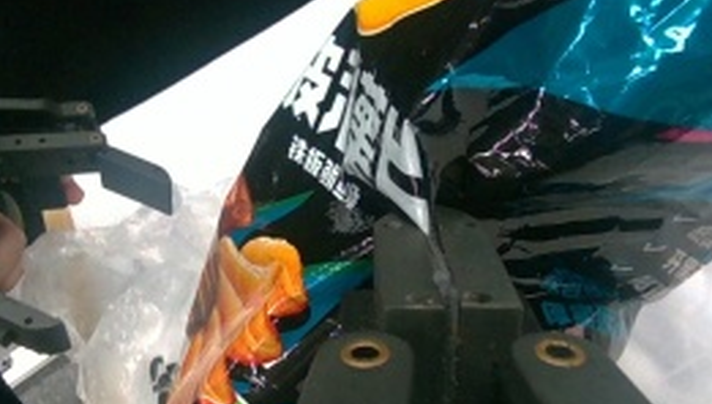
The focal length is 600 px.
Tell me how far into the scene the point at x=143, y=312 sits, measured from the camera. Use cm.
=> 31.0 centimeters
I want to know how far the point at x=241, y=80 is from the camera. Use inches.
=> 18.5 inches
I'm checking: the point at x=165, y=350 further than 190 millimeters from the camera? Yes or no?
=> yes
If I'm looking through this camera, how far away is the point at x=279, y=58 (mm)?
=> 473 millimeters
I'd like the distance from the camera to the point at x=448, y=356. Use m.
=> 0.079 meters
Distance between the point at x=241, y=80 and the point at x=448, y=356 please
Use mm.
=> 419 millimeters
